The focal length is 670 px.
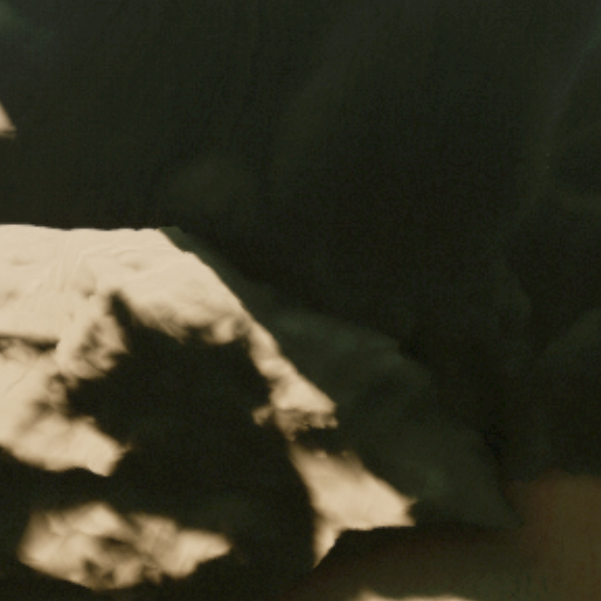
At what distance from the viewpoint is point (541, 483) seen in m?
29.5

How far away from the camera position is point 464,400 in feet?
107

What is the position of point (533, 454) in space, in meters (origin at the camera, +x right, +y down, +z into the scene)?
(11.23, 7.39, 30.39)

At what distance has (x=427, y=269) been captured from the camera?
33.6 m

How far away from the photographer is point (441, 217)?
3310 centimetres

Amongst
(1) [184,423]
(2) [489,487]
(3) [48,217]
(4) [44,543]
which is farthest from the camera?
(3) [48,217]

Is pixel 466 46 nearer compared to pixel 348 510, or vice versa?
pixel 348 510

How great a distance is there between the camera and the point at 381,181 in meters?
32.3

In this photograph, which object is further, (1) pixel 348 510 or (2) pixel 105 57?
(2) pixel 105 57

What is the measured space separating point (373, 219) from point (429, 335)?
21.4ft

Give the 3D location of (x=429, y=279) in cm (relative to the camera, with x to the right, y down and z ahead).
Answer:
(670, -106, 3327)

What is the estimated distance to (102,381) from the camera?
2531cm

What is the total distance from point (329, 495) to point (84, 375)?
33.2 ft

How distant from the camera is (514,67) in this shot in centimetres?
2875

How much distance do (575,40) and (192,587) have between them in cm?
2885

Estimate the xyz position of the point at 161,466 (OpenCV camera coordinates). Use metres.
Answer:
(-4.88, 6.11, 25.49)

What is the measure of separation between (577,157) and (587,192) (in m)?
2.92

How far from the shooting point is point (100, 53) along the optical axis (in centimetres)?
3641

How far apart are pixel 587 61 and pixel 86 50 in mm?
26341

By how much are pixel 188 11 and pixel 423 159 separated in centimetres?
1578

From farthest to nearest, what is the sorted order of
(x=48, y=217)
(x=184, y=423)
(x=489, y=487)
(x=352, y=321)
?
(x=48, y=217)
(x=352, y=321)
(x=489, y=487)
(x=184, y=423)

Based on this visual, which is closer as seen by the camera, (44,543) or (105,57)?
(44,543)

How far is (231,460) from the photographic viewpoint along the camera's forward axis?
26.1 metres
